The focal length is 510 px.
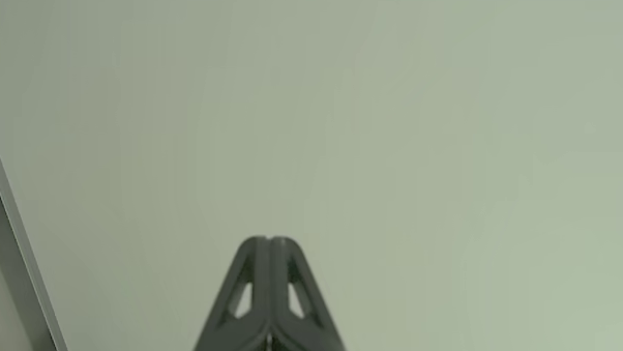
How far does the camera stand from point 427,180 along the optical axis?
2.141ft

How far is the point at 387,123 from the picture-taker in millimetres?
614

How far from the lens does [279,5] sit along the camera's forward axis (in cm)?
54.4

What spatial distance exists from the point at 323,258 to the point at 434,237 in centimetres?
14.9

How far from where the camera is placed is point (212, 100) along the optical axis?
1.944 ft

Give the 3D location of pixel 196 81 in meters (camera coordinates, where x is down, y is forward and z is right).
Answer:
(-0.107, 0.578, -0.131)

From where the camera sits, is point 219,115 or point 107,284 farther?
point 107,284

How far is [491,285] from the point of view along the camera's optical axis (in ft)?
2.365

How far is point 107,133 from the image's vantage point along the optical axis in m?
0.603

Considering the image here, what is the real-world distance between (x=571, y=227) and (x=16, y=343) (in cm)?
82.5

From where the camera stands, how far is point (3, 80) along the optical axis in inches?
22.21

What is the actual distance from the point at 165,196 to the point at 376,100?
292 millimetres

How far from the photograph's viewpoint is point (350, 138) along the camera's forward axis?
0.623 metres

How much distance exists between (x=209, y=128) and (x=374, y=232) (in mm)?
259

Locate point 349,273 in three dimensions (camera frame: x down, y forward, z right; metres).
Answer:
(0.140, 0.721, 0.054)

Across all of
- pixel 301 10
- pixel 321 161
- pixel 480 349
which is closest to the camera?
pixel 301 10

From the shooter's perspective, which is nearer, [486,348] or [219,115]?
[219,115]

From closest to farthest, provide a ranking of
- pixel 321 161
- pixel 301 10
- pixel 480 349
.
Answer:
pixel 301 10 < pixel 321 161 < pixel 480 349

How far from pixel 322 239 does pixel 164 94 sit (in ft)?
0.930

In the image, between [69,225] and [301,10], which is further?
[69,225]

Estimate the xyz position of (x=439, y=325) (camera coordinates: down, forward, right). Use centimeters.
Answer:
(22.3, 75.6, 18.9)

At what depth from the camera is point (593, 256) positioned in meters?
0.688

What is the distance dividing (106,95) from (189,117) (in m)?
0.101
